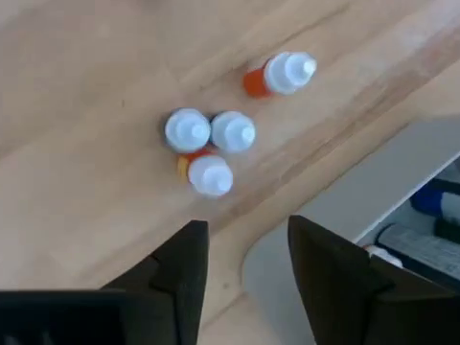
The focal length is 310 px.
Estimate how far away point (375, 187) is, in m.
0.165
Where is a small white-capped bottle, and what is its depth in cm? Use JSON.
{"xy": [233, 128], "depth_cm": 12.8}
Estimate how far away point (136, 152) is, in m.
0.157
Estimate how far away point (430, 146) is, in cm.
16.9
